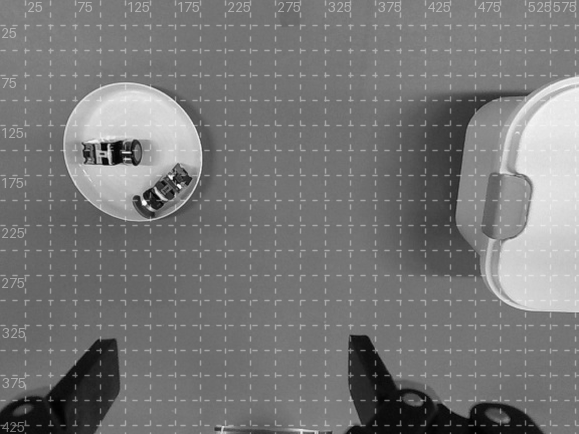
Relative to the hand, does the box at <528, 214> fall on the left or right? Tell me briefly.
Right.

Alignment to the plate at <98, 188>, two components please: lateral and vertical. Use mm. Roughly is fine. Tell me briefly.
About 218 millimeters left and 41 millimeters up.

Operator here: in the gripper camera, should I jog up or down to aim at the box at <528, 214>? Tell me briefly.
Up.

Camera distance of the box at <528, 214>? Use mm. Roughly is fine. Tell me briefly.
Around 367 millimeters.

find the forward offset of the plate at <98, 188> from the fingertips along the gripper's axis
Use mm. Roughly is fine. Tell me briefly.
Estimated 383 millimeters.

